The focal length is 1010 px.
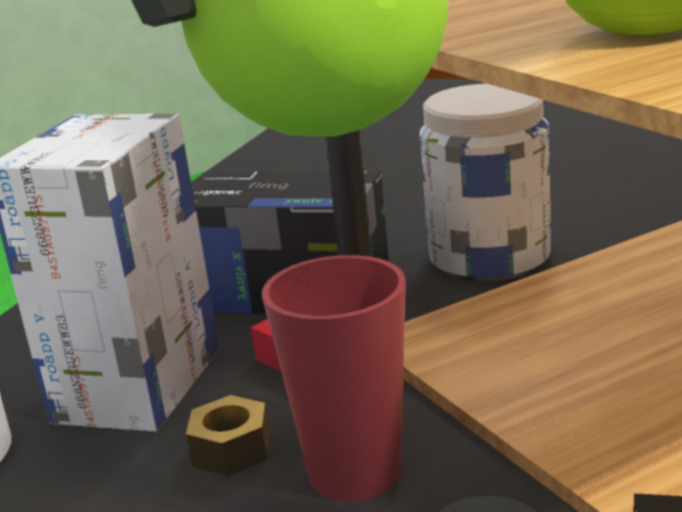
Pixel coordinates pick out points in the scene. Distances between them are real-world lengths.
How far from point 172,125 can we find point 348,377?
0.645 ft

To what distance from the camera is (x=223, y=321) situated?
66.6 centimetres

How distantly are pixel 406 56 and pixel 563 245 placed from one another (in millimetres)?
509

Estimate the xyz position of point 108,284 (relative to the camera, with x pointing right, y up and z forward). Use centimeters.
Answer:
(-11.9, -1.4, 51.9)

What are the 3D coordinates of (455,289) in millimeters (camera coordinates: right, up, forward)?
(77, -23, 674)

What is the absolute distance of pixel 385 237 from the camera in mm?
690

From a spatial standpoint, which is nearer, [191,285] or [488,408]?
[488,408]

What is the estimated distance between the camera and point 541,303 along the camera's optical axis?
624 mm

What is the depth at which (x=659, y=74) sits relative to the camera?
0.380m

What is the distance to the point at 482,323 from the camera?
0.608m

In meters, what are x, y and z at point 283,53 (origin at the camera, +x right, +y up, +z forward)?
(-0.013, 0.045, 0.225)

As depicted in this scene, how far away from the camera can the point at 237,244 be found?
65.2 cm

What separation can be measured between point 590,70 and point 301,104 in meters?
0.196

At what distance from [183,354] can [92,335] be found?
0.063 meters

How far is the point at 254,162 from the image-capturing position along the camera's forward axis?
96.6 cm

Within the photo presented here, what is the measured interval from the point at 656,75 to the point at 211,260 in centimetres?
35.6

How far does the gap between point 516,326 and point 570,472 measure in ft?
0.475

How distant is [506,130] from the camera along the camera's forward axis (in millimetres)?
636

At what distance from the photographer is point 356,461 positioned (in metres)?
0.468
